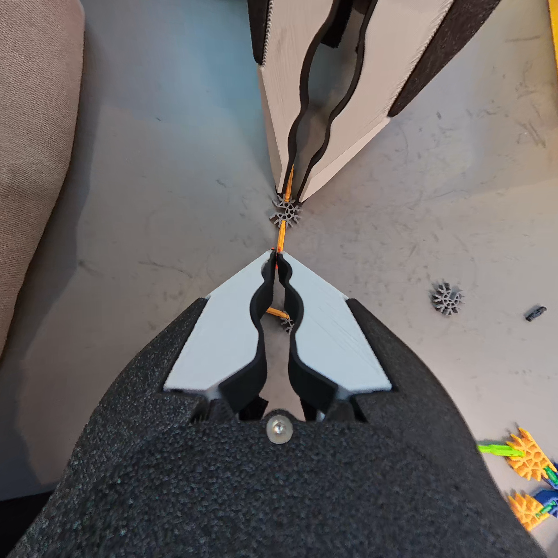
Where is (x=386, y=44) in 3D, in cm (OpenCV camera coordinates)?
(4.2, -9.1, 9.1)

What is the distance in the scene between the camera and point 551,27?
16.4cm

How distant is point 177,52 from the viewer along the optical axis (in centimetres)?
15.2

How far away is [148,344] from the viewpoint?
0.076 m

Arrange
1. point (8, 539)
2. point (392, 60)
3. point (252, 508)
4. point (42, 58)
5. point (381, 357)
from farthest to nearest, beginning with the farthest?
1. point (8, 539)
2. point (42, 58)
3. point (392, 60)
4. point (381, 357)
5. point (252, 508)

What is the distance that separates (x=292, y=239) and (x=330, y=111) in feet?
0.296

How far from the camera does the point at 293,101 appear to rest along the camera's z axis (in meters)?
0.111

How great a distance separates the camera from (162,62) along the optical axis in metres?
0.152

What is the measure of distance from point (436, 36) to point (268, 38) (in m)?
0.065

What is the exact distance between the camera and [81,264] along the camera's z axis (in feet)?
0.507

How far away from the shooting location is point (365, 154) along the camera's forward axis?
0.530ft

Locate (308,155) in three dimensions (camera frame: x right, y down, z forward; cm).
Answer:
(2.0, -8.4, 15.9)

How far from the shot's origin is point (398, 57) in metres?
0.093

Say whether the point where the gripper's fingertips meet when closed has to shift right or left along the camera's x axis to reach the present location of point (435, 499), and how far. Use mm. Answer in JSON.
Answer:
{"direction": "right", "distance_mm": 28}

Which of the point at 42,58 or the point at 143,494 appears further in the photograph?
the point at 42,58

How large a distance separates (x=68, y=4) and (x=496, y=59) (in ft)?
0.876

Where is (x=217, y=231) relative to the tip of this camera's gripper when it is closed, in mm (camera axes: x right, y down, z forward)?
(-42, -18, 6)

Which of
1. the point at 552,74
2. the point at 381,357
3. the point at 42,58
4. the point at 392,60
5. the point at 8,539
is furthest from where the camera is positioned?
the point at 552,74

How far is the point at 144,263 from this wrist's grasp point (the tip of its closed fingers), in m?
0.091

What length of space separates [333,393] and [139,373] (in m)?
0.056

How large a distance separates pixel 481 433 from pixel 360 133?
22.3 centimetres

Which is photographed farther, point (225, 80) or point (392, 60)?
point (225, 80)

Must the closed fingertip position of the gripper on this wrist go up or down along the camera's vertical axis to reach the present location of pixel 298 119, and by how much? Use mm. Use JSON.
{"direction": "up", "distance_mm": 68}

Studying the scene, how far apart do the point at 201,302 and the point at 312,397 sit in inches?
2.14

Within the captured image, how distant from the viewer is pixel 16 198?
4.65 inches

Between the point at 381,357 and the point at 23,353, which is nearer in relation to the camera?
the point at 381,357

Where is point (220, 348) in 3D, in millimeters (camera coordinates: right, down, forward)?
(-19, 22, 75)
